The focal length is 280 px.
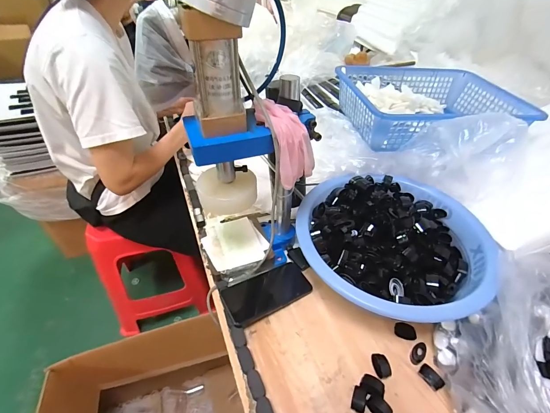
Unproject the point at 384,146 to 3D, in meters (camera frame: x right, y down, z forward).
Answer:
(0.238, -0.130, 0.609)

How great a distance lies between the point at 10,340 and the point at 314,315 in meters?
1.551

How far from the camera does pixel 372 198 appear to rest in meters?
0.593

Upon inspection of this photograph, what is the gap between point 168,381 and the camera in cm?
105.6

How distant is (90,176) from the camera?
0.759 m

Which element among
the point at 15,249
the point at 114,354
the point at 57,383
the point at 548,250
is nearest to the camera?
the point at 548,250

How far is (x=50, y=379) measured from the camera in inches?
27.86

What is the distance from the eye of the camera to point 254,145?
0.405 metres

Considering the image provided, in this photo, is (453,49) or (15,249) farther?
(15,249)

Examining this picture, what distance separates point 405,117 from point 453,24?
0.619m

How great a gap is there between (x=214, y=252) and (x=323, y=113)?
460mm

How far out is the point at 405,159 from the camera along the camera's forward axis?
0.626 metres

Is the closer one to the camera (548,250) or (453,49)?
(548,250)

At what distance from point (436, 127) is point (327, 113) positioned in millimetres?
278

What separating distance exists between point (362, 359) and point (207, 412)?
0.796m

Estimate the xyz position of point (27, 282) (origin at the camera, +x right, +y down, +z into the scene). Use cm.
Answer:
(-125.4, 38.2, 146.8)

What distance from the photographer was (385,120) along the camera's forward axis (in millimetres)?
551

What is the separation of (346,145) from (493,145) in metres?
0.283

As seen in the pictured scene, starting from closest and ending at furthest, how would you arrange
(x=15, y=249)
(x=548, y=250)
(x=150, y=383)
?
(x=548, y=250), (x=150, y=383), (x=15, y=249)

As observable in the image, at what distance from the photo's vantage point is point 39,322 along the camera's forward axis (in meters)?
1.372

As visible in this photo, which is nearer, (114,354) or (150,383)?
(114,354)

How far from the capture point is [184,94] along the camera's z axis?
0.405m

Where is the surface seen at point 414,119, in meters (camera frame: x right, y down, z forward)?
(0.279, -0.173, 0.559)
